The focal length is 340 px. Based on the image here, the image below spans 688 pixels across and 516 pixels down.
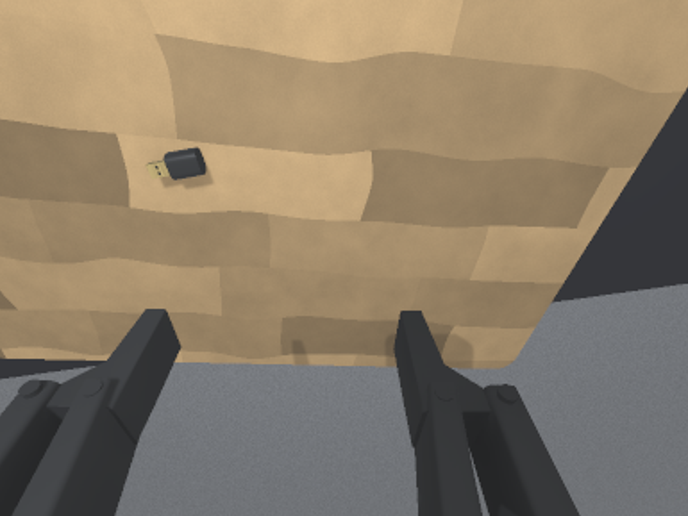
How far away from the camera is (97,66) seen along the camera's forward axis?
176 mm

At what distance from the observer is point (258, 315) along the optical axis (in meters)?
0.27

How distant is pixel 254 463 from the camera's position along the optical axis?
2.12 meters

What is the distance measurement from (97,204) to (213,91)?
4.10 inches

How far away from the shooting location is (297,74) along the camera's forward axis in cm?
18.7

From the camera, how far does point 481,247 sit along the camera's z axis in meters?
0.26

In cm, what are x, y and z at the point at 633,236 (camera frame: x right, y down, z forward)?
(21.0, -1.3, 26.5)

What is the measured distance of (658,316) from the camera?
1.68 m

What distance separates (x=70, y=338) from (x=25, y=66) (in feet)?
0.65

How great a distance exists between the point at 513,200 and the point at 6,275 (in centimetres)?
35.7

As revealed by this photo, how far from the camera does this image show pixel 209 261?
240 mm

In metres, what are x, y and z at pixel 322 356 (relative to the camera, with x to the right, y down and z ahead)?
(-0.020, 0.092, 0.302)

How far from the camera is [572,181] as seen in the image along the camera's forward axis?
0.23 meters
